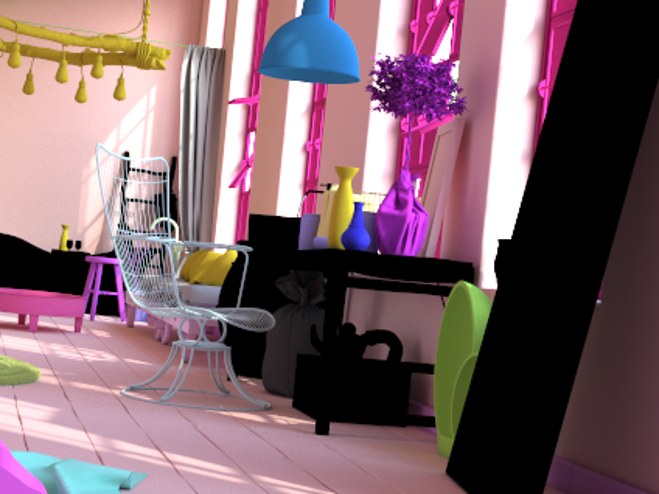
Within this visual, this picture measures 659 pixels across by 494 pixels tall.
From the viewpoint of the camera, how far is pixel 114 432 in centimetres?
540

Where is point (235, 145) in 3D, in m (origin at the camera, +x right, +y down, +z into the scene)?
(-0.89, -0.96, 13.03)

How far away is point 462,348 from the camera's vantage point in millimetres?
5966

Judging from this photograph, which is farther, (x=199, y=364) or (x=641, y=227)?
(x=199, y=364)

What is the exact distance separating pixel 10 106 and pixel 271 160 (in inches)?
195

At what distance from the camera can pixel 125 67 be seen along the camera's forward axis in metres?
15.0

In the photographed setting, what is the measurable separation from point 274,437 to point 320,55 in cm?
204

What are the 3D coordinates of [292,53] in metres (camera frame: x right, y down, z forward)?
(-0.18, -0.96, 6.84)

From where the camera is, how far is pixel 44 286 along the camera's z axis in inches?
533

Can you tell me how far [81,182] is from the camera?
1488 centimetres

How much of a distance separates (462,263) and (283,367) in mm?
1642

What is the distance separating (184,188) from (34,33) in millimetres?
3542

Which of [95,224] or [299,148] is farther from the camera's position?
[95,224]

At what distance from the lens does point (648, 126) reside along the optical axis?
483cm

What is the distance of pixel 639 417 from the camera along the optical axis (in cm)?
469

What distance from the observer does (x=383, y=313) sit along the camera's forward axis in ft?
24.8

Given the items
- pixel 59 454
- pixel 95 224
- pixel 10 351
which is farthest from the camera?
pixel 95 224

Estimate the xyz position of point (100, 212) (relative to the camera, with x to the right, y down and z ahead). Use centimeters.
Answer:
(-251, -38, 1493)

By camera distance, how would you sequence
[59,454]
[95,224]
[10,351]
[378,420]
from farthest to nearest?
[95,224] → [10,351] → [378,420] → [59,454]

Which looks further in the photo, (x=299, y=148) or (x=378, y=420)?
(x=299, y=148)

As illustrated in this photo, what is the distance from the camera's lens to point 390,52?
8.27 metres

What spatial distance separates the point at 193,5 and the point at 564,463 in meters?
10.9

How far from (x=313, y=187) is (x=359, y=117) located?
1965mm
